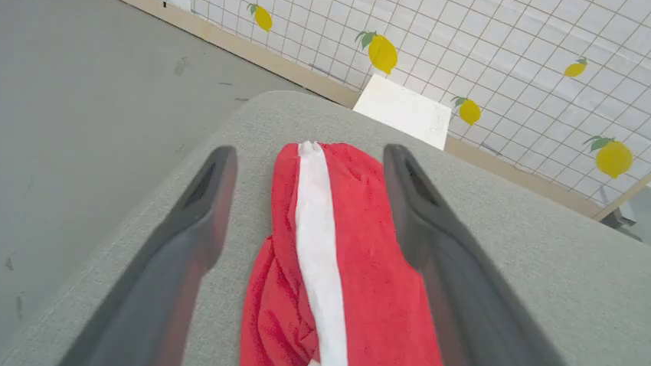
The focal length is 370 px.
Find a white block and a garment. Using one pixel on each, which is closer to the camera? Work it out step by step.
White block: pixel (404, 112), depth ~ 88.0 cm
Garment: pixel (341, 297), depth ~ 24.5 cm
Compare the depths: 24.5 < 88.0
Closer to the camera: garment
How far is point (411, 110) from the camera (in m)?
0.892
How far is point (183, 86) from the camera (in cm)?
99.2
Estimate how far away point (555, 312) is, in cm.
32.2
